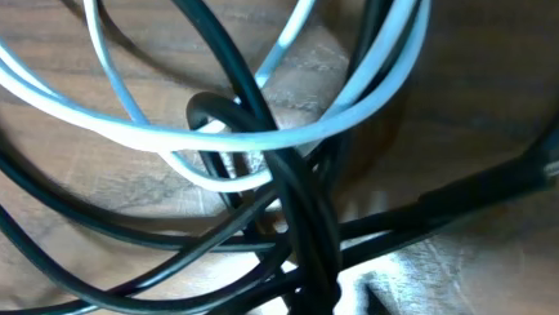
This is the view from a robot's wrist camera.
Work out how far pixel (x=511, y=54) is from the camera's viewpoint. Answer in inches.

Around 3.5 in

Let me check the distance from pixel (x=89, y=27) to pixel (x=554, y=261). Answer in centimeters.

Around 13.3 cm

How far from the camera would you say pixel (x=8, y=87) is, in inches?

Around 3.6 in

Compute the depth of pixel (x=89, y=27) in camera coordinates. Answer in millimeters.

Around 113 mm

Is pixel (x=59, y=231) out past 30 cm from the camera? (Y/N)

N

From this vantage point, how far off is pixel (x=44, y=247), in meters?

Around 0.150 m

